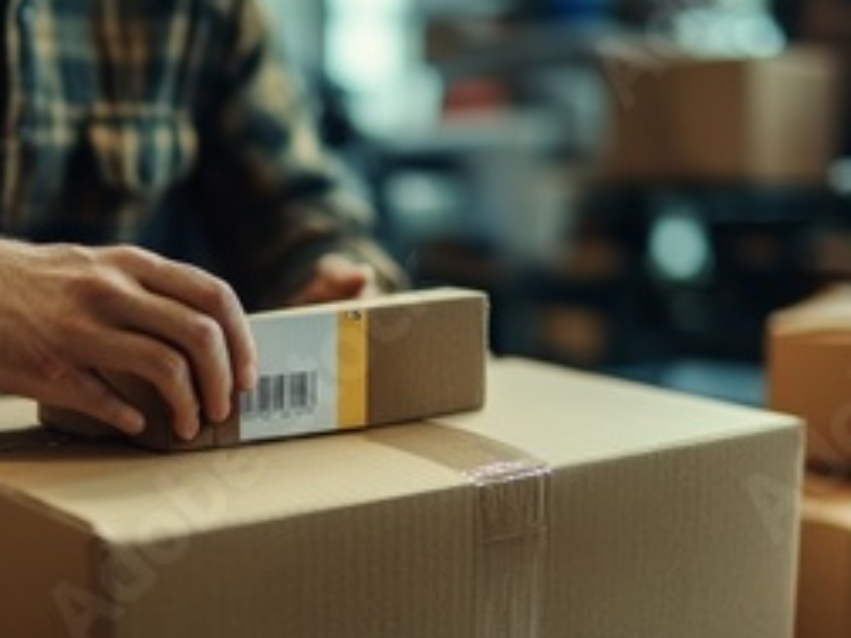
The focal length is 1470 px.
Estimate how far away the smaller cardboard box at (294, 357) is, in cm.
81.9
